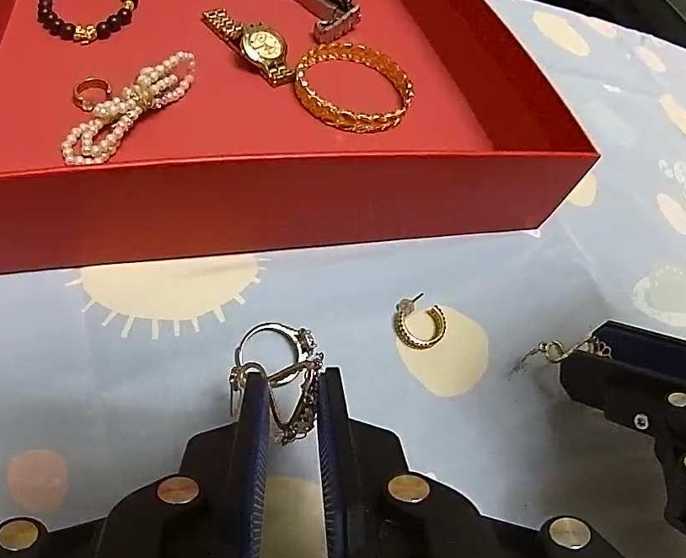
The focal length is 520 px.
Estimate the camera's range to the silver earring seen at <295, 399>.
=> About 6 in.
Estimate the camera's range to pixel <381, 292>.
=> About 7 in.
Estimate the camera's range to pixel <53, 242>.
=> About 5 in.
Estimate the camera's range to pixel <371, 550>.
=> About 3 in.
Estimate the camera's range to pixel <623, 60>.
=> About 14 in.
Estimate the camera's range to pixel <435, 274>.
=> About 8 in.
